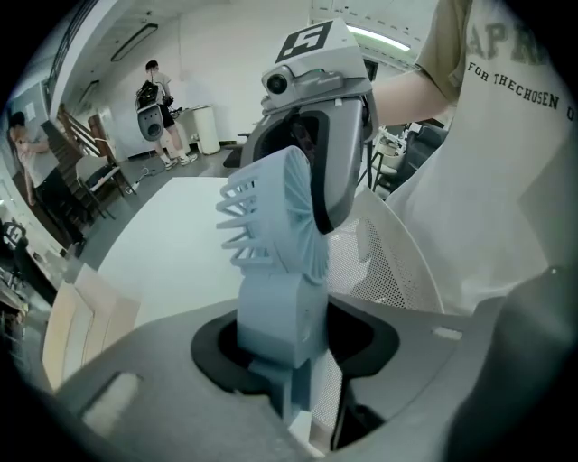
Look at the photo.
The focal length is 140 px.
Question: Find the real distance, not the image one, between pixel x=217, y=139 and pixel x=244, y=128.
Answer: 18.2 in.

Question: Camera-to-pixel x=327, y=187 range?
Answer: 3.4 in.

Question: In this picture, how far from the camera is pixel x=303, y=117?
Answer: 4.3 in.

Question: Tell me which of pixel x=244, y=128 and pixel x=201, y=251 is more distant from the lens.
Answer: Pixel x=244, y=128.

